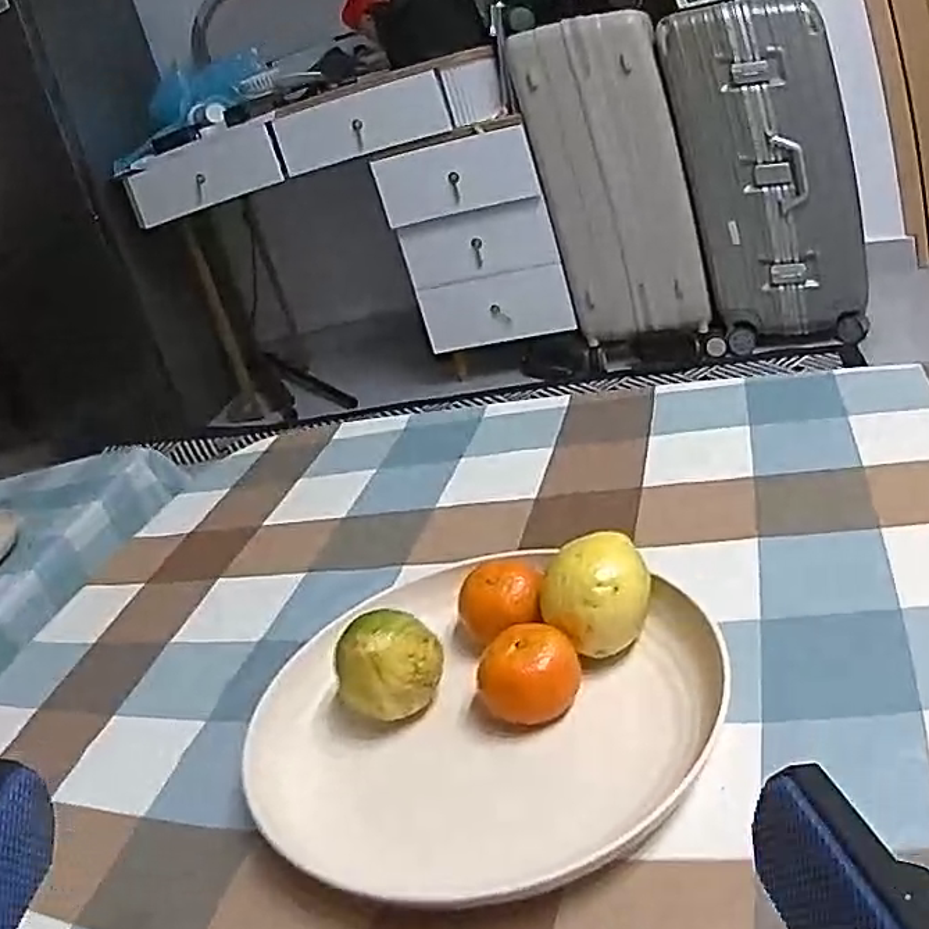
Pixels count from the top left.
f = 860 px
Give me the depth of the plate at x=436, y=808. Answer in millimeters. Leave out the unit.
317

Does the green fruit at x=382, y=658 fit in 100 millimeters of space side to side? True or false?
true

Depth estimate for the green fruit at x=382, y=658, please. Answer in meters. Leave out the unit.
0.341

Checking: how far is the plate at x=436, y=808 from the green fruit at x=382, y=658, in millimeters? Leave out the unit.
64

